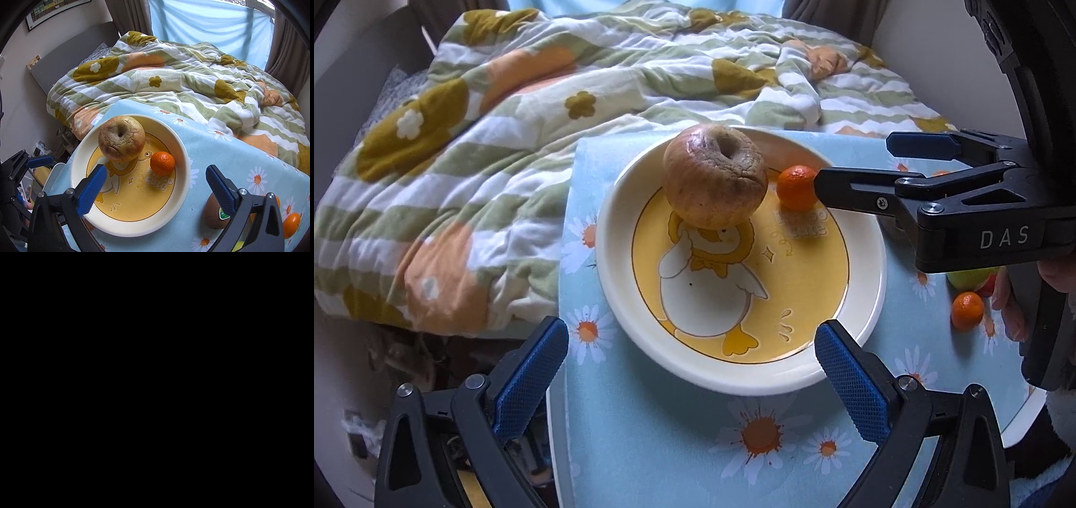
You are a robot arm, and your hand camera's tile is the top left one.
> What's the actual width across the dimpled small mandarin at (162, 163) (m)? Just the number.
0.036
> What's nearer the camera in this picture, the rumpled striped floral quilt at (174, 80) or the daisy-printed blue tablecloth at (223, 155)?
daisy-printed blue tablecloth
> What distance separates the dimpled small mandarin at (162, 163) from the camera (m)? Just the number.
0.156
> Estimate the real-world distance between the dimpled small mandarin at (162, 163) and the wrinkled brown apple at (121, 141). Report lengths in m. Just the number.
0.062
